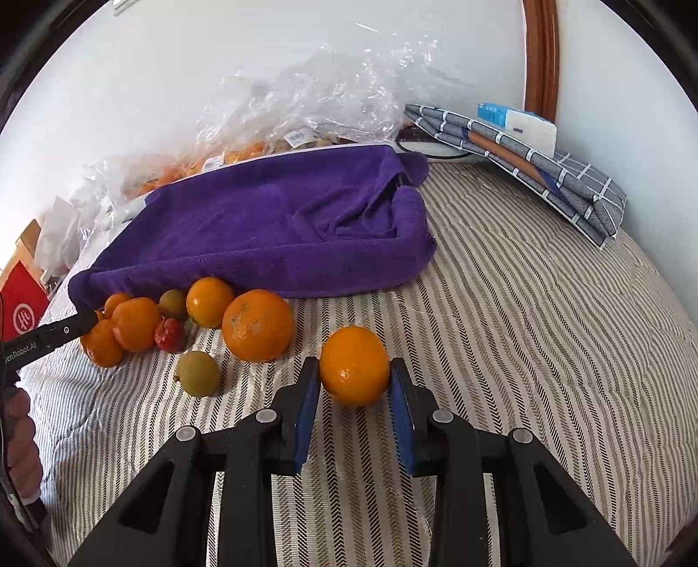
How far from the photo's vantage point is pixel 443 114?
280 millimetres

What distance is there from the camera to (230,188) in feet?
1.020

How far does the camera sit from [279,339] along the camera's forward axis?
0.445 feet

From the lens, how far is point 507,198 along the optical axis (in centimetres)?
25.4

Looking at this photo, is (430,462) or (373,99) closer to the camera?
(430,462)

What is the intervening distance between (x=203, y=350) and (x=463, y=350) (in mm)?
161

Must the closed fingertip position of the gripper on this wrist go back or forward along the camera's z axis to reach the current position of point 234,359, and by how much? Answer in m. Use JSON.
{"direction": "forward", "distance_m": 0.020}

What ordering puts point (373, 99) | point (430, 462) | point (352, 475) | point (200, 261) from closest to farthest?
point (430, 462)
point (352, 475)
point (200, 261)
point (373, 99)

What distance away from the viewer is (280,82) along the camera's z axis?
342 millimetres

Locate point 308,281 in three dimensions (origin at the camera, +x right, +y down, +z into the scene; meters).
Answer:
(-0.028, -0.009, 0.166)

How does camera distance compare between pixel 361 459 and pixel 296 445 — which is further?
pixel 361 459

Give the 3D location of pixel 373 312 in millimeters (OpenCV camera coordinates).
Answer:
(12, 10, 164)

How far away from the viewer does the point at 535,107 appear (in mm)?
365

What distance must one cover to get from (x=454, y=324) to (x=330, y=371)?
8.4cm

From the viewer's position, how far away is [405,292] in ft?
0.564

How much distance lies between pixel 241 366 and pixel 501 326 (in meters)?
0.159

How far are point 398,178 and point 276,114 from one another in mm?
305

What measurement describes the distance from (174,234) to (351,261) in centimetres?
24.2

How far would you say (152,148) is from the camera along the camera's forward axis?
0.392 metres

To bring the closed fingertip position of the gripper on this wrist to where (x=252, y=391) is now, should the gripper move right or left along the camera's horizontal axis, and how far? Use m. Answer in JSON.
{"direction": "left", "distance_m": 0.056}

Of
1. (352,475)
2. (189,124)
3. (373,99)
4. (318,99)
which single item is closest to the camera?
(352,475)

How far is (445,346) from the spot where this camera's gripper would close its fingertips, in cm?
5.3

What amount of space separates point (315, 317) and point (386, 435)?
0.084m

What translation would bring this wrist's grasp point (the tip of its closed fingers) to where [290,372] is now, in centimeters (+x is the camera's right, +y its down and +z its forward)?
(-3.5, 0.6, 1.2)

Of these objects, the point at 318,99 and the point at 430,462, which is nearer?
the point at 430,462

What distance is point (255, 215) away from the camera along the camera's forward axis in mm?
256

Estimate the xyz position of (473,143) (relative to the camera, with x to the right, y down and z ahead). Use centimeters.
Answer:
(15.0, -19.0, 27.0)
